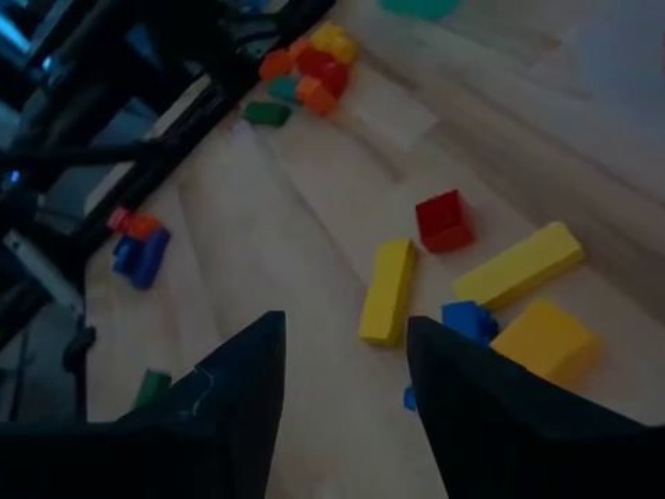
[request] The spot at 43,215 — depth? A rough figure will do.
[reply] 65 cm.
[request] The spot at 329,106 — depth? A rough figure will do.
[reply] 47 cm.
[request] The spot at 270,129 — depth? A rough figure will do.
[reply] 53 cm.
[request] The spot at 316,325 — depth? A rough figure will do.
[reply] 35 cm.
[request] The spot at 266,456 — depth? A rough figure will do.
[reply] 8 cm.
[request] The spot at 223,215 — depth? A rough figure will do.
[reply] 50 cm.
